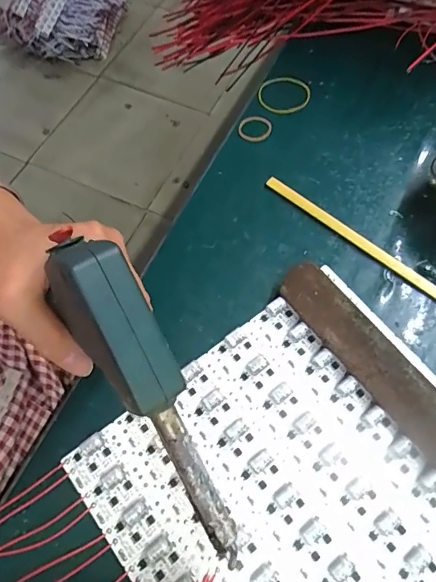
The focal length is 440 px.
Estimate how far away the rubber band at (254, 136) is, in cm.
41.3
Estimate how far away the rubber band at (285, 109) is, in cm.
43.3
